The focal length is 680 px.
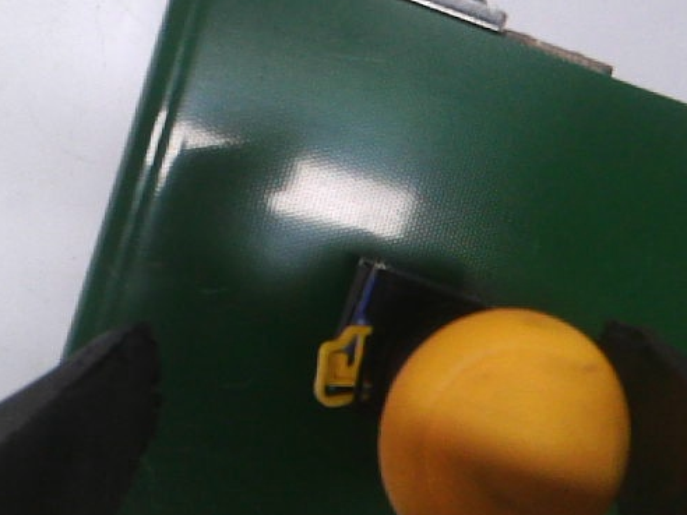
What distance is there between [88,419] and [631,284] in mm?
140

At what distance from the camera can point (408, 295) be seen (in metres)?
0.165

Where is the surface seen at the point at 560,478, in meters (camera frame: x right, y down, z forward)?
(0.034, 0.034, 0.108)

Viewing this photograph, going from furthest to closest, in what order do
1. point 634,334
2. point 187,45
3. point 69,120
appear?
point 69,120
point 187,45
point 634,334

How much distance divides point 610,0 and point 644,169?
98mm

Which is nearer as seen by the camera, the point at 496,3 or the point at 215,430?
the point at 215,430

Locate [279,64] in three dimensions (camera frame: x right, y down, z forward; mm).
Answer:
(-15, -46, 162)

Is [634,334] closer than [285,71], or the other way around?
[634,334]

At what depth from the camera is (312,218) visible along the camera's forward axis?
0.168 metres

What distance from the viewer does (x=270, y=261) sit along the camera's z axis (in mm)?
167

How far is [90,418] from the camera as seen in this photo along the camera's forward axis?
10.4 centimetres

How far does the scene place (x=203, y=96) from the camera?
6.32 inches

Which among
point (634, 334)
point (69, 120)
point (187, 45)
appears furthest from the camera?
point (69, 120)

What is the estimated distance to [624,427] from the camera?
0.367ft

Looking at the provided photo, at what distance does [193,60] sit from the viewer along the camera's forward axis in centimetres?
15.9

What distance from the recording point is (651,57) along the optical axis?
0.815 ft

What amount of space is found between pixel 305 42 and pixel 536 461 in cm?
10.7

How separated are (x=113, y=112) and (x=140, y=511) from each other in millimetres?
122

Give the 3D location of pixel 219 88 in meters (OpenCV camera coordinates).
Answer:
(-0.029, -0.040, 0.161)

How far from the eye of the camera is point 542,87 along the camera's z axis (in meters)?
0.172

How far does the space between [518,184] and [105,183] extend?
0.132 m

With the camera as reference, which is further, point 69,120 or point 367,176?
point 69,120

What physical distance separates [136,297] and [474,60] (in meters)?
0.100
